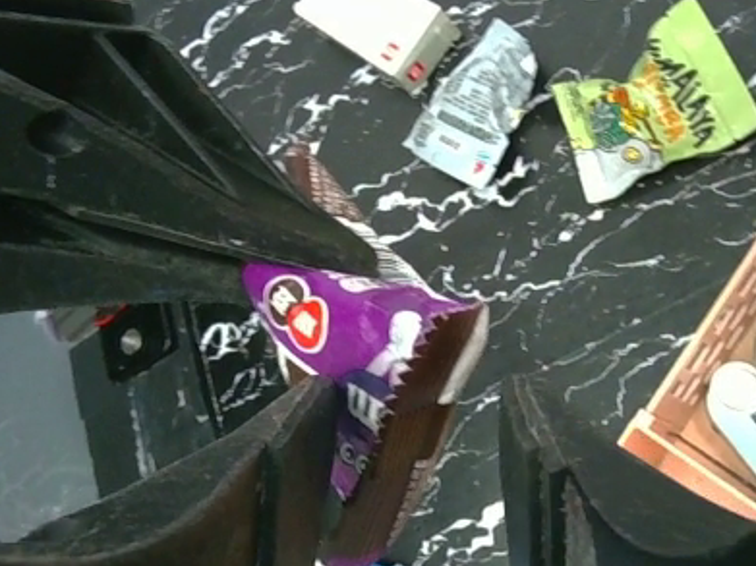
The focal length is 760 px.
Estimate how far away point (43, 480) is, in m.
0.615
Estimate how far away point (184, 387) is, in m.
0.569
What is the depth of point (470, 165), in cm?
47.5
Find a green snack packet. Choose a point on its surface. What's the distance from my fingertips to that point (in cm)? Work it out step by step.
Where the fingertips would meet: pixel (418, 388), depth ≈ 14.9 cm
Green snack packet: pixel (683, 103), depth ≈ 42.6 cm
Ahead = object depth - fingertip depth = 42.6 - 14.9 = 27.7 cm
Right of the fingertips ≈ 13.4 cm
Down from the fingertips ≈ -12.9 cm
Straight-line distance = sqrt(ahead^2 + right^2 + down^2) = sqrt(27.7^2 + 13.4^2 + (-12.9)^2) = 33.4 cm
